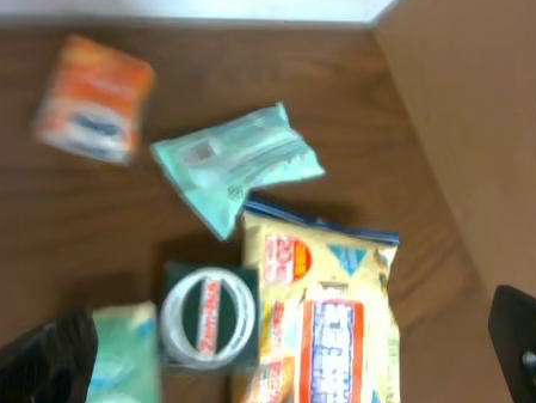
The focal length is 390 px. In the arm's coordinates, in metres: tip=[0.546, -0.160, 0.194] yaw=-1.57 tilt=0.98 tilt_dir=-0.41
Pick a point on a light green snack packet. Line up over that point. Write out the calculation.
Light green snack packet: at (125, 370)
Where the gripper would land: (136, 348)
Gap right in the image ≈ -0.004 m
Gap up in the image ≈ -0.011 m
Image right, in the arm's axes = (cos(yaw), sin(yaw)) = (cos(-1.57), sin(-1.57)) = (0.001, -1.000)
Image up, in the arm's axes = (-sin(yaw), cos(yaw)) = (1.000, 0.001)
Move = gap right * image right + gap up * image up = -0.004 * (0.001, -1.000) + (-0.011) * (1.000, 0.001) = (-0.011, 0.004) m
Goal = tip + move = (0.546, -0.160) + (-0.011, 0.004) = (0.535, -0.156) m
Length of the move = sqrt((-0.011)^2 + 0.004^2) = 0.012 m
Lined up already (within 0.02 m)? 0.012 < 0.02, so yes
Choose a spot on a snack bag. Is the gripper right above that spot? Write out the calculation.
Snack bag: at (102, 81)
Where the gripper would land: (136, 348)
Gap right in the image ≈ -0.051 m
Gap up in the image ≈ 0.166 m
Image right, in the arm's axes = (cos(yaw), sin(yaw)) = (cos(-1.57), sin(-1.57)) = (0.001, -1.000)
Image up, in the arm's axes = (-sin(yaw), cos(yaw)) = (1.000, 0.001)
Move = gap right * image right + gap up * image up = -0.051 * (0.001, -1.000) + 0.166 * (1.000, 0.001) = (0.166, 0.051) m
Goal = tip + move = (0.546, -0.160) + (0.166, 0.051) = (0.712, -0.109) m
Length of the move = sqrt(0.166^2 + 0.051^2) = 0.174 m
Lined up (within 0.02 m)? 0.174 >= 0.02, so no
